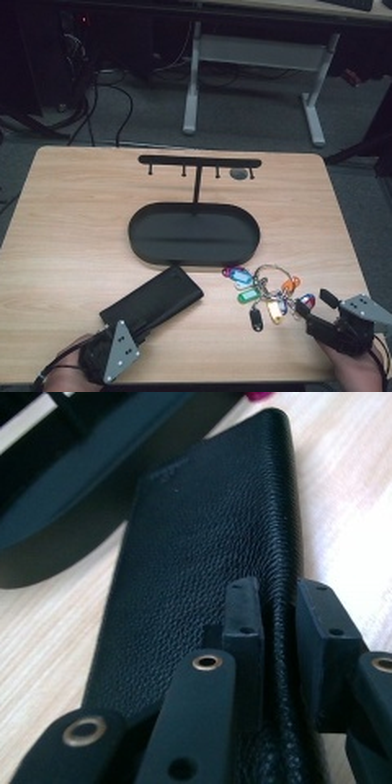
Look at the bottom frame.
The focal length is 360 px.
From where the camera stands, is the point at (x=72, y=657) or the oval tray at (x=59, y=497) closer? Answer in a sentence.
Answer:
Between the point at (x=72, y=657) and the oval tray at (x=59, y=497), the lens is nearest to the point at (x=72, y=657).
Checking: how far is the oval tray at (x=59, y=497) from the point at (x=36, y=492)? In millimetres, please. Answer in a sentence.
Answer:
The estimated distance from the point at (x=36, y=492) to the oval tray at (x=59, y=497) is 34 millimetres.
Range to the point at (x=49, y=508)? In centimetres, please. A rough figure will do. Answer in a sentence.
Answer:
The point at (x=49, y=508) is at a depth of 29 centimetres.
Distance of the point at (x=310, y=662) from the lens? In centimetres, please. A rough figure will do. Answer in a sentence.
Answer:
The camera sees the point at (x=310, y=662) at a depth of 8 centimetres.
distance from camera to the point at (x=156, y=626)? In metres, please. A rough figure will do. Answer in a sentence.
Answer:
The range from the camera to the point at (x=156, y=626) is 0.13 metres.
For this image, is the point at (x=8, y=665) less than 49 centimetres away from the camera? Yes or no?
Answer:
Yes.
